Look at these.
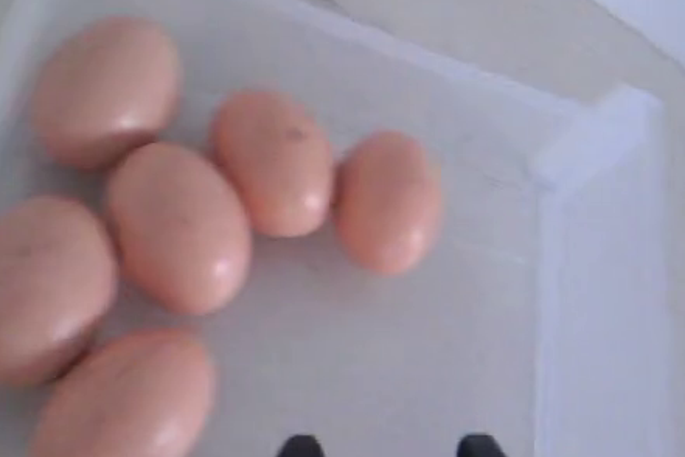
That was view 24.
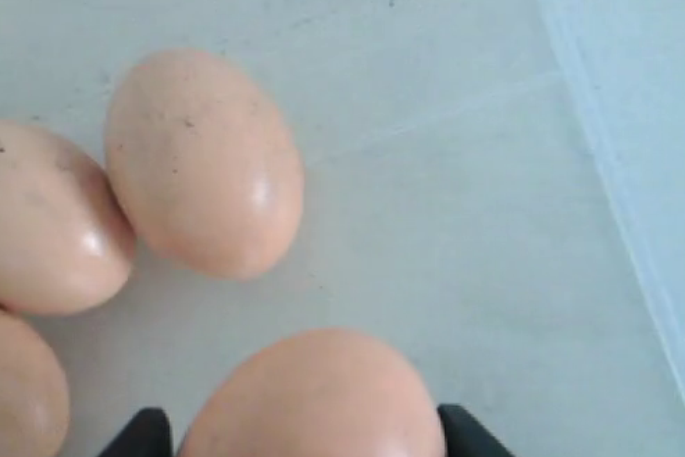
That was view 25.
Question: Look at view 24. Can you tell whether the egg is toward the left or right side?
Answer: left

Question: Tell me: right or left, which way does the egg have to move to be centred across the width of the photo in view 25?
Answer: right

